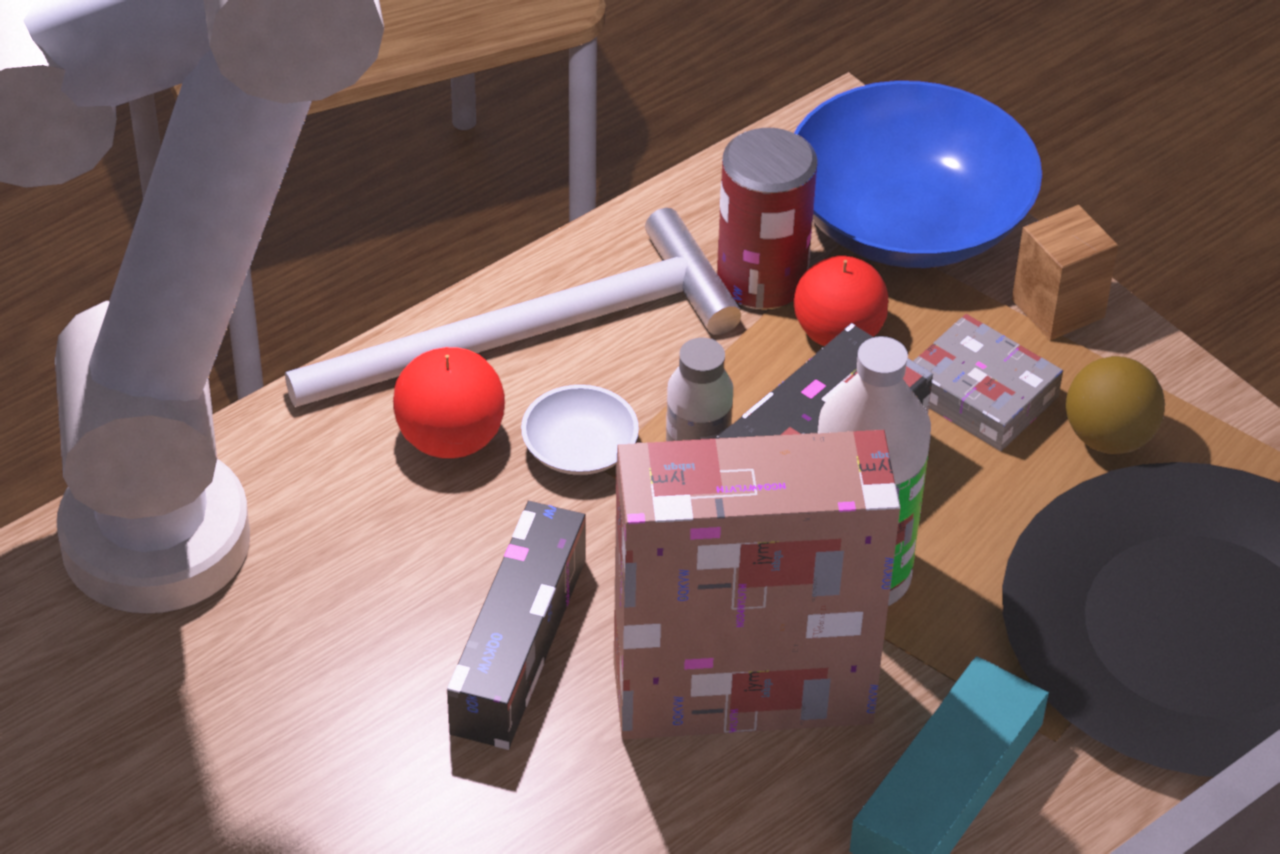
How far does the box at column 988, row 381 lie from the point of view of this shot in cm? 204 centimetres
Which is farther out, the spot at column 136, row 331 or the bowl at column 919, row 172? the bowl at column 919, row 172
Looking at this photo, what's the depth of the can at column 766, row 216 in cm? 205 centimetres
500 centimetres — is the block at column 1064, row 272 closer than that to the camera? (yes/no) yes
